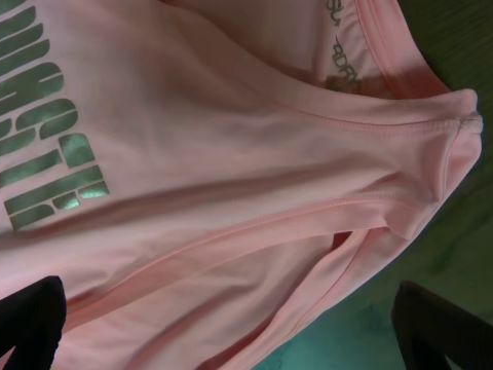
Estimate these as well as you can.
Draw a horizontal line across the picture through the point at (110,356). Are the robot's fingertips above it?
Yes.
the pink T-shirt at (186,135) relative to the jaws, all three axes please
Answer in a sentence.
The end effector reaches the pink T-shirt at (186,135) with its fingertips after moving 2.5 cm to the left, 1.5 cm up and 11.9 cm forward.
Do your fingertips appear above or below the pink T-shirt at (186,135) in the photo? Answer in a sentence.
The fingertips appear below the pink T-shirt at (186,135) in the photo.
